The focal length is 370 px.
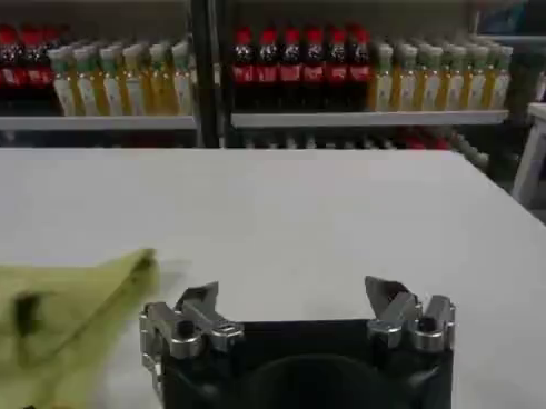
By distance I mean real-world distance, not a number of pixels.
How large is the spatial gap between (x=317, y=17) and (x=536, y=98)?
2.508 ft

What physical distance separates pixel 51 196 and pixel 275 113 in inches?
29.37

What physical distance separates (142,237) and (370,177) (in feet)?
1.137

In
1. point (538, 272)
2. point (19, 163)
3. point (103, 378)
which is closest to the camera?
point (103, 378)

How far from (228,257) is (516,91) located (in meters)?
1.150

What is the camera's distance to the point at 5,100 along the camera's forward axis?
1179 millimetres

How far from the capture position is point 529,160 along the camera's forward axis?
102.7 centimetres

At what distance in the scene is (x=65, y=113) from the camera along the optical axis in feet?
3.859

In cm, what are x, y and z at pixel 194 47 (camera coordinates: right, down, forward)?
(-21.0, -41.9, 99.6)

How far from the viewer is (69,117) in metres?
1.158

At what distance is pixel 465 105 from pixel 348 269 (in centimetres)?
103.1

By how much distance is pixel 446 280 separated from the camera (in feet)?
1.156

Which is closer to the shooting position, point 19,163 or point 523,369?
point 523,369

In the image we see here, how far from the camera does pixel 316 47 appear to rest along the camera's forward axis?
1.109 meters

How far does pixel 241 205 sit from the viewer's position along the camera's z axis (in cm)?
49.8

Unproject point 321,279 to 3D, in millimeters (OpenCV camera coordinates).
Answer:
(48, 73, 357)

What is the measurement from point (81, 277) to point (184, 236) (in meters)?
0.124

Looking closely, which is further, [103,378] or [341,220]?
[341,220]

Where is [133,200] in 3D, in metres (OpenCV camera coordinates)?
(-0.189, -0.005, 0.509)

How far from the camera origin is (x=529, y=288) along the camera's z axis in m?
0.341

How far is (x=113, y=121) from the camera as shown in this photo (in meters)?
1.158

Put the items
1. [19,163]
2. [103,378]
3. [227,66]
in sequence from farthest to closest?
1. [227,66]
2. [19,163]
3. [103,378]
